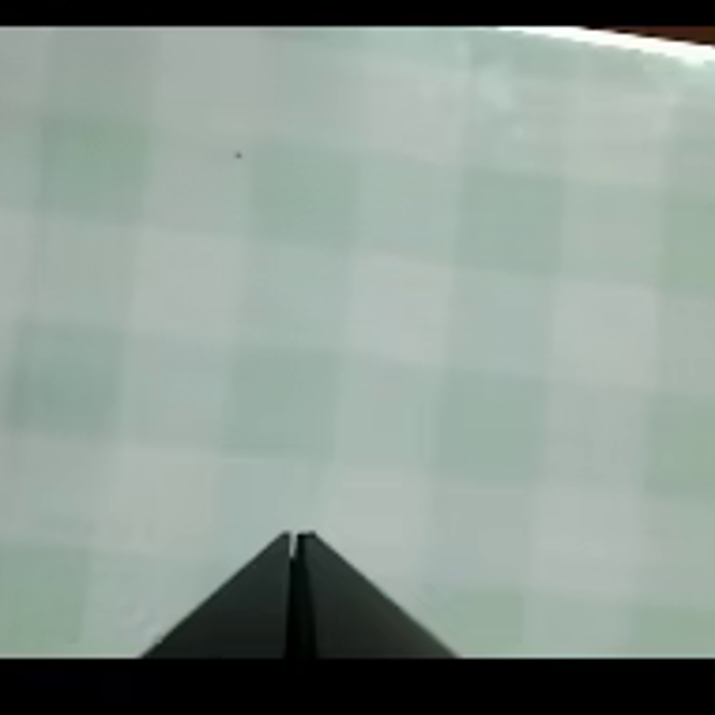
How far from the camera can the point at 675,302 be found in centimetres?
35.3

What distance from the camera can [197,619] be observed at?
143 mm

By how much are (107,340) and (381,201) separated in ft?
0.391

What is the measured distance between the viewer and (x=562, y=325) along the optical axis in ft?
1.131

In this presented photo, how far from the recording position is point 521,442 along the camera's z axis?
13.17 inches

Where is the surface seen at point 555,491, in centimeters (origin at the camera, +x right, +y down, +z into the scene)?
(7.5, 5.1, 33.3)

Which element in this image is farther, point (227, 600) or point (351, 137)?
point (351, 137)

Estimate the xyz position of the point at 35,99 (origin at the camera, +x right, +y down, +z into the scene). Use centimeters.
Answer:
(-12.3, -9.9, 32.5)

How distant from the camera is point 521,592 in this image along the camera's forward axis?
325 millimetres

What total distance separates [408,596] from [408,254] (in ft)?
0.428

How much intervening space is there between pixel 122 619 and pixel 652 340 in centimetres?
22.9

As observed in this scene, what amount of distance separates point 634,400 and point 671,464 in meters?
0.028

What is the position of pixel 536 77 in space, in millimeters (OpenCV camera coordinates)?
(72, -113, 361)

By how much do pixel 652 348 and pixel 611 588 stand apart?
9.5 centimetres

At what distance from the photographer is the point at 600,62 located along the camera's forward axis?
1.198 feet

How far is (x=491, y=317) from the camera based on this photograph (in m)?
0.340

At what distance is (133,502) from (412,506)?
10.3 centimetres

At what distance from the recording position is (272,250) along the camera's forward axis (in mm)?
331

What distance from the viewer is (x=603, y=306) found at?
1.144ft

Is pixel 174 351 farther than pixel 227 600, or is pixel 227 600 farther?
pixel 174 351
